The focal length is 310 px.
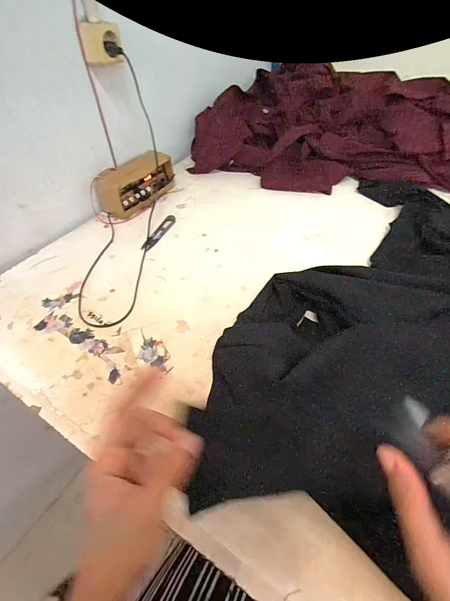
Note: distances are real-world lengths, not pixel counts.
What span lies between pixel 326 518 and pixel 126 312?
1.265ft

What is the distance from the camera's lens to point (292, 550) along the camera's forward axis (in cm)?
30.0

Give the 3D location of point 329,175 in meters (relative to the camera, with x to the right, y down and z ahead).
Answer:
(0.260, -0.312, 0.755)

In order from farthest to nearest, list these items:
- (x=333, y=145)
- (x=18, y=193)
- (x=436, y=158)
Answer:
1. (x=333, y=145)
2. (x=436, y=158)
3. (x=18, y=193)

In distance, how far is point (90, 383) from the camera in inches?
16.65

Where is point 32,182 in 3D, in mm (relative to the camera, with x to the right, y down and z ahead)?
(-381, -234, 602)

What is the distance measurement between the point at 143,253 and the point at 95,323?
0.175 m

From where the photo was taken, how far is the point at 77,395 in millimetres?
414

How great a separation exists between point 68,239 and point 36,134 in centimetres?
19.9

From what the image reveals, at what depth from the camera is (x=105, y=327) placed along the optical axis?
0.489m

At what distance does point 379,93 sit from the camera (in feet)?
2.729

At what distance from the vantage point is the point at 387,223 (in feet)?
2.032

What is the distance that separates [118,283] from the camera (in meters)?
0.548

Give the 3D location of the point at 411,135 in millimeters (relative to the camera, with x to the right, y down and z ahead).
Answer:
(444, -393, 719)

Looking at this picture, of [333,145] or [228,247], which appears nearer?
[228,247]

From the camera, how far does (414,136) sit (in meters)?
0.716

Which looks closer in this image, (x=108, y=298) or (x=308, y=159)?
(x=108, y=298)

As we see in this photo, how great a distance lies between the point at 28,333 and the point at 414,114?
0.960 metres

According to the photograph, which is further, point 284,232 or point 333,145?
point 333,145

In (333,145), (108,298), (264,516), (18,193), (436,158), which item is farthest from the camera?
(333,145)

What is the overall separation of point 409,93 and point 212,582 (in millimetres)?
1120

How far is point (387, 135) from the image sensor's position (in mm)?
744

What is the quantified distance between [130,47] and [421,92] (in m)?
0.738
